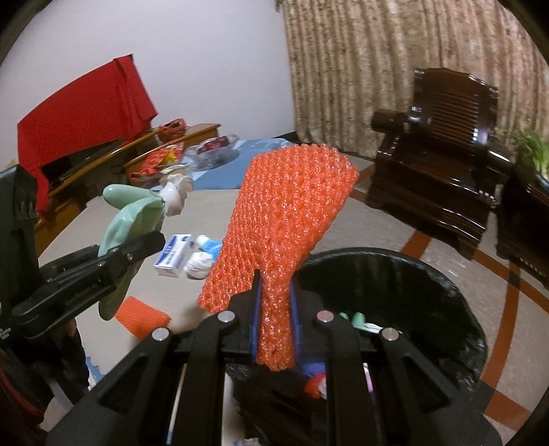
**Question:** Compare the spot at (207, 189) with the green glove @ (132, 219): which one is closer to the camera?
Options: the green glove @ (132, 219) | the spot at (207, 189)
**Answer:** the green glove @ (132, 219)

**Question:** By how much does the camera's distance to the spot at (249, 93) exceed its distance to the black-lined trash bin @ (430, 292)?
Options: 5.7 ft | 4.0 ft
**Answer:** 5.7 ft

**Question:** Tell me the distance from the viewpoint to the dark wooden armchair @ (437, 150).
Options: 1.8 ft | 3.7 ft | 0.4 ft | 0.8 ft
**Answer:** 3.7 ft

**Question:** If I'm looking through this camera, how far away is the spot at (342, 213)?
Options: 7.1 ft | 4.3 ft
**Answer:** 4.3 ft

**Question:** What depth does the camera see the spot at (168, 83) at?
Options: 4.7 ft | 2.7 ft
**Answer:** 4.7 ft

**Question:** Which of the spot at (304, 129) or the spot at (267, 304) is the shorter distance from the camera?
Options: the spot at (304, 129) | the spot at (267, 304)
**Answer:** the spot at (267, 304)

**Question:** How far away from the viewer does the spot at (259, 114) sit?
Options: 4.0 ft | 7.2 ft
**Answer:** 7.2 ft

